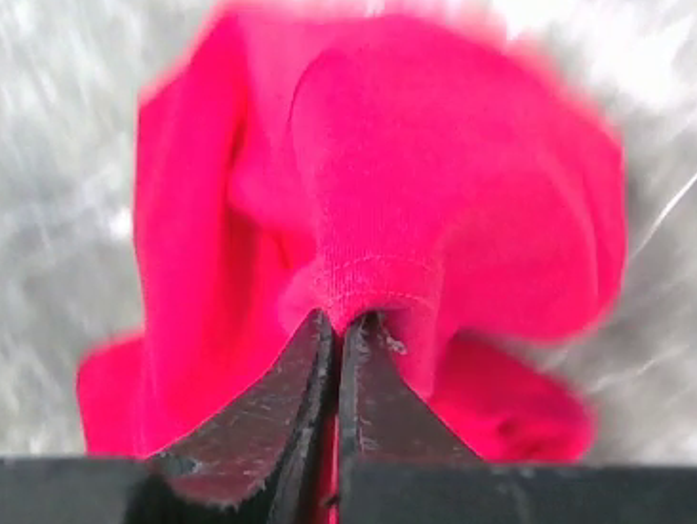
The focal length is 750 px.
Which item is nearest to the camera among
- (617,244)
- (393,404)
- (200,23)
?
(393,404)

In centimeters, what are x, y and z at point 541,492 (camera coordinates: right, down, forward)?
(0.9, 1.0, 3.3)

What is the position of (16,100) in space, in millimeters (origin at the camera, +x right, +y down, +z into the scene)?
(-199, -97, 448)

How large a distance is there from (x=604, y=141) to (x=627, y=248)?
1.86 inches

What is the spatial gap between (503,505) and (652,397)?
31.2cm

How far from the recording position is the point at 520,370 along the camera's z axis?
320mm

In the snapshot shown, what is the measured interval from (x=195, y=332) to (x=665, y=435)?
20.3 cm

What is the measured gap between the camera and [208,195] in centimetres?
31.5

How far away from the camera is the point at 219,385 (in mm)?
329

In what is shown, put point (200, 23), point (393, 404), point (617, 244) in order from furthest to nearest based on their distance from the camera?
point (200, 23) > point (617, 244) > point (393, 404)

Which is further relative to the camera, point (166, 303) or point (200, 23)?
point (200, 23)

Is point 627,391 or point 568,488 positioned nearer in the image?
point 568,488

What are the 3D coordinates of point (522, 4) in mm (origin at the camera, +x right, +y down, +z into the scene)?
(81, -120, 342)

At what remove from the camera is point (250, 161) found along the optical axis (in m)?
0.31

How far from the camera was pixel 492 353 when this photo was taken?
32.3cm

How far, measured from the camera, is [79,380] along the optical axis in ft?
1.35

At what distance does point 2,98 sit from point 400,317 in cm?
39.3

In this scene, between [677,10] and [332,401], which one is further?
[677,10]

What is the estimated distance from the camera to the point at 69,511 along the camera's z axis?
33 mm

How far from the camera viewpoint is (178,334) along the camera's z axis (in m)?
0.32

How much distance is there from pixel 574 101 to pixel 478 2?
0.07m

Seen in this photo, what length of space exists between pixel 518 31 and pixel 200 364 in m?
0.21

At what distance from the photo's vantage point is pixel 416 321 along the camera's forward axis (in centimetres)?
14.6
